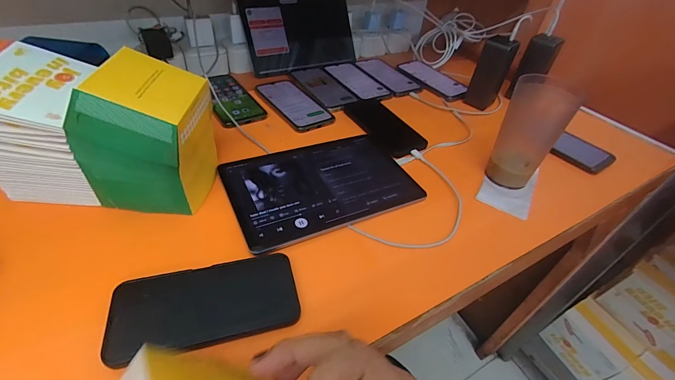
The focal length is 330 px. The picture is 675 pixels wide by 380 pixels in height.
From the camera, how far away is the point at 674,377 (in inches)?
33.90

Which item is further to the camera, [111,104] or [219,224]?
[219,224]

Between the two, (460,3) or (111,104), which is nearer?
(111,104)

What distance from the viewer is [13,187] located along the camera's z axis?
1.227ft

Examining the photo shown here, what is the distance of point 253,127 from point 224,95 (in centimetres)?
10.5

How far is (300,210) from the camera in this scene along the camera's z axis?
413 millimetres

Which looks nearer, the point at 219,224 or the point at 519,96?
the point at 219,224

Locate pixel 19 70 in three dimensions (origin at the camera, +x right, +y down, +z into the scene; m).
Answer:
(-0.329, -0.123, 0.343)

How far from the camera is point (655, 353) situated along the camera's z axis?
90.3cm

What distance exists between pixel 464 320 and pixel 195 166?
1.140 metres

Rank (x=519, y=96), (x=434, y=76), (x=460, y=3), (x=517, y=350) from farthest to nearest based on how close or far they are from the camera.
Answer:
(x=517, y=350) > (x=460, y=3) > (x=434, y=76) > (x=519, y=96)

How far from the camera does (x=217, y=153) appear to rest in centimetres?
47.3

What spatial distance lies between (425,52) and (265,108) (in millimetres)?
455

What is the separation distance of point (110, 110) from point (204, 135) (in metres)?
0.117

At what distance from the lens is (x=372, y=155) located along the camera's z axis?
1.717ft

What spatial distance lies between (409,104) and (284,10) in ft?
1.072

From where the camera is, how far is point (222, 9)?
2.119 feet

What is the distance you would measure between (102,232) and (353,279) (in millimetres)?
290

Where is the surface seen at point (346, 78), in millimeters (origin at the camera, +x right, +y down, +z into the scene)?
(20, -238, 704)

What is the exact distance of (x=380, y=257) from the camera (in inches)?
14.79

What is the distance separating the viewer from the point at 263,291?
1.087 ft

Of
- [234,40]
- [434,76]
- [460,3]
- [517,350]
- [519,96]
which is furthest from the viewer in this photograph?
[517,350]

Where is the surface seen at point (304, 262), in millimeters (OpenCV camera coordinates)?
(-36, 79, 362)
